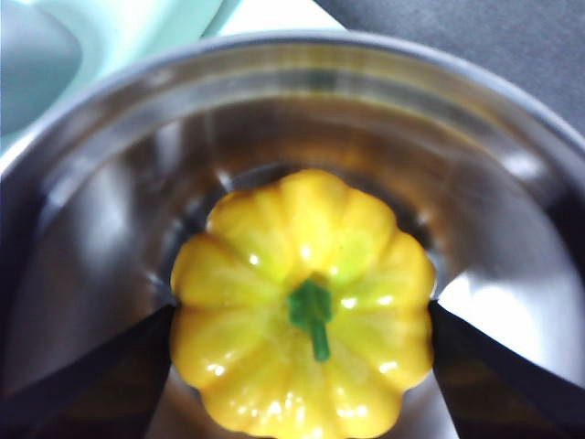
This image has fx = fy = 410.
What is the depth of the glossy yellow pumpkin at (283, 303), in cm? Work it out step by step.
Actual span ≈ 6.2 cm
Edges: (180, 302), (426, 306)
Span in the image = √((426 − 180)² + (306 − 302)²) = 246 px
Depth = focal length × actual span ÷ span in the image = 410 × 6.2 ÷ 246 = 10.3 cm
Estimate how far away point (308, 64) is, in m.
0.090
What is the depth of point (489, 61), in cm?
19.8
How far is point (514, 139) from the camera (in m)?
0.098
